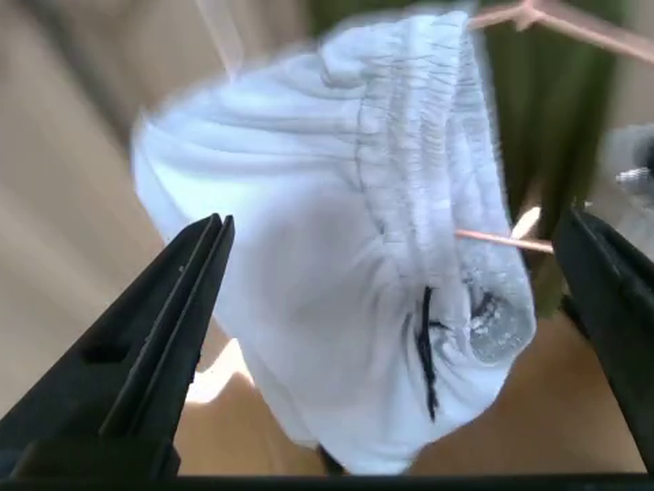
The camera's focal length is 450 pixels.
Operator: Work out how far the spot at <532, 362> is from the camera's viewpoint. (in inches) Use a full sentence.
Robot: The spot at <532, 362> is at a depth of 43.9 in.
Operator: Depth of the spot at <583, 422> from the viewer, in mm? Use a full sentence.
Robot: The camera sees the spot at <583, 422> at a depth of 1000 mm.
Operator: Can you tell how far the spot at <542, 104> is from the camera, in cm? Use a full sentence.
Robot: The spot at <542, 104> appears at a camera distance of 52.7 cm.
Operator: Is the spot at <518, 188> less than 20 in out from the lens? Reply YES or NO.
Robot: NO
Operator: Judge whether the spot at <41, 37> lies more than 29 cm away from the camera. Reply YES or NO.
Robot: YES
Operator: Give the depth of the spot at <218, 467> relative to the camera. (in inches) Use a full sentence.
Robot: Relative to the camera, the spot at <218, 467> sits at a depth of 45.2 in.
